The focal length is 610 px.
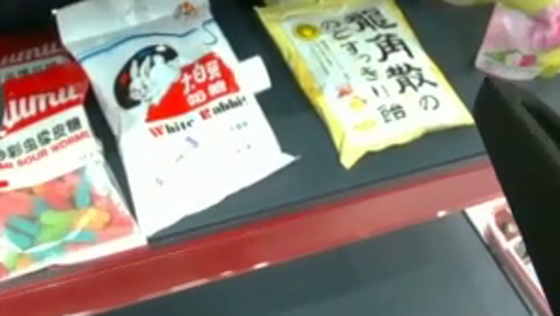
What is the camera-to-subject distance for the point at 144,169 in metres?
0.475

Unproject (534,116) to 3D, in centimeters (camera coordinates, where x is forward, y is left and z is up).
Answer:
(12.1, -4.7, 0.8)

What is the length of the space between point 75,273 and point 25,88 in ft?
0.525

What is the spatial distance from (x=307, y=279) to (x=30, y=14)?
523 mm

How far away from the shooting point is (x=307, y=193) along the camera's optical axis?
503mm

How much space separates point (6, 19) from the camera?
0.584 meters

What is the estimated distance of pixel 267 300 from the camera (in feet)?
2.831

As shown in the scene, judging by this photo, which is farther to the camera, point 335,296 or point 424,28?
point 335,296

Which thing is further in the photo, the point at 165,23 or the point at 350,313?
the point at 350,313

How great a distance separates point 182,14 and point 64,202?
21.0cm

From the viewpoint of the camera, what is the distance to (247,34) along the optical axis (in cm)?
60.5

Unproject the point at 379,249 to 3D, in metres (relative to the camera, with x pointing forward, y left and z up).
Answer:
(0.937, -0.142, -0.135)

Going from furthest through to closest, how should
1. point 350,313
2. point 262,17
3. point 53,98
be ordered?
point 350,313 > point 262,17 > point 53,98

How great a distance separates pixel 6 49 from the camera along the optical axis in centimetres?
56.1

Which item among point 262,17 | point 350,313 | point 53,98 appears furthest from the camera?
point 350,313

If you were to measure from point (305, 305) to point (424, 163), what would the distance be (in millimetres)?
399

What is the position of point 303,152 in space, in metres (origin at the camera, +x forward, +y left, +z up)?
(0.524, -0.017, 0.004)

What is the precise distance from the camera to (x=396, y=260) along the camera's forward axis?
0.929 meters

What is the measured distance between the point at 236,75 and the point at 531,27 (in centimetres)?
26.8

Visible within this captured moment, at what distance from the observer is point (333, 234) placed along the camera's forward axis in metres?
0.519

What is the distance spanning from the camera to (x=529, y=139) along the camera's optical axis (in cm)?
11.6

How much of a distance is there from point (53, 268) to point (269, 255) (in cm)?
17.1

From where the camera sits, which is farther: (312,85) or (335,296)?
(335,296)
